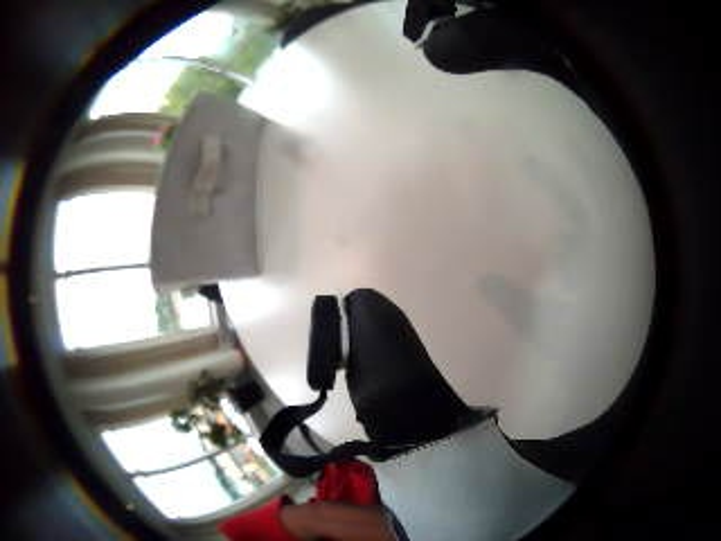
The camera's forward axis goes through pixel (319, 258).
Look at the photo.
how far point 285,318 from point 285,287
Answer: around 4.0 centimeters
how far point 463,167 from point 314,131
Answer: around 16.3 centimeters
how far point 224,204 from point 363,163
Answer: around 18.6 centimeters
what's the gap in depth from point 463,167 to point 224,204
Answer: around 12.6 centimeters
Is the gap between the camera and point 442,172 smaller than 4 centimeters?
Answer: nope
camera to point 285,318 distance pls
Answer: around 20.6 centimeters
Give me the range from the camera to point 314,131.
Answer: around 17.7 centimeters
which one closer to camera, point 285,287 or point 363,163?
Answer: point 363,163
